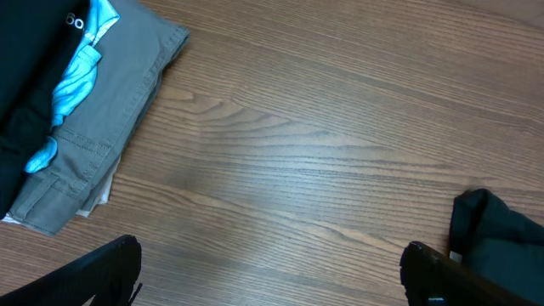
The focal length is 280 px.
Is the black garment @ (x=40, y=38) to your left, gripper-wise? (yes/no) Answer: Yes
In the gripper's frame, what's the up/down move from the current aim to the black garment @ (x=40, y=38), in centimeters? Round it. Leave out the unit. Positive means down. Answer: -6
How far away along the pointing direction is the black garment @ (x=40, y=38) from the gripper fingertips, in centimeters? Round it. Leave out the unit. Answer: 18
